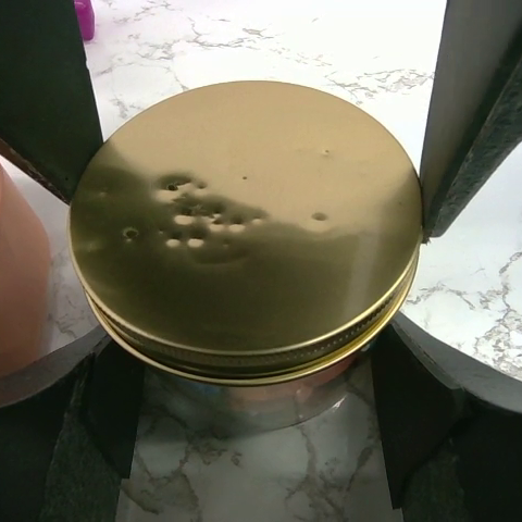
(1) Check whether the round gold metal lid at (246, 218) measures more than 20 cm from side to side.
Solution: no
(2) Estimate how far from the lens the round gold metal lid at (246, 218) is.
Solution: approx. 94 mm
